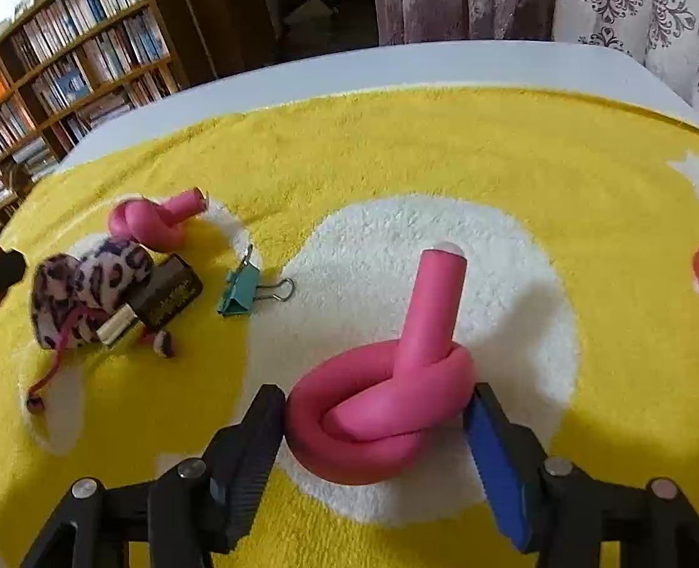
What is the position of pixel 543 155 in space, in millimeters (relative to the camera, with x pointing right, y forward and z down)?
(116, 202, -78)

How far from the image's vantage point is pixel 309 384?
0.11 m

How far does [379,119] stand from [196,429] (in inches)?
9.04

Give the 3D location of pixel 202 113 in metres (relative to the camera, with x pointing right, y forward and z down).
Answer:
(-0.155, 0.356, -0.178)

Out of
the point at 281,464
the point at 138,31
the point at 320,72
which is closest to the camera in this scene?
the point at 281,464

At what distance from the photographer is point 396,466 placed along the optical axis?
0.10m

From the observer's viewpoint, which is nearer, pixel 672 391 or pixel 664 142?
pixel 672 391

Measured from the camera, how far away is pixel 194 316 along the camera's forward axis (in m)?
0.18

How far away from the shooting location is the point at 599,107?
0.752 ft

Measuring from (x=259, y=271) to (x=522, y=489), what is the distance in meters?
0.15

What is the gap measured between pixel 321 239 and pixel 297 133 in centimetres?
12.4

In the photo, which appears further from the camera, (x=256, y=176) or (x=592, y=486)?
(x=256, y=176)

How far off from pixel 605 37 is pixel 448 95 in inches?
15.38

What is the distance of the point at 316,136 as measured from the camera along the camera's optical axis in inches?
10.33

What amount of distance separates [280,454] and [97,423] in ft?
0.33

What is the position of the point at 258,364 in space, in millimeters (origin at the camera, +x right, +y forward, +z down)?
(-38, 154, 33)

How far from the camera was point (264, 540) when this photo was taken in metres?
0.11

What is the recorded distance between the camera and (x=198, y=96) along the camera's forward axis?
40.9 cm

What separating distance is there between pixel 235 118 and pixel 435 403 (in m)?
0.31

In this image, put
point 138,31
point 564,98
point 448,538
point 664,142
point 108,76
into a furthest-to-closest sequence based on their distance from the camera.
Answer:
point 108,76, point 138,31, point 564,98, point 664,142, point 448,538

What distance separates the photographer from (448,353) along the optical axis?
110mm

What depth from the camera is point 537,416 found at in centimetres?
11.6
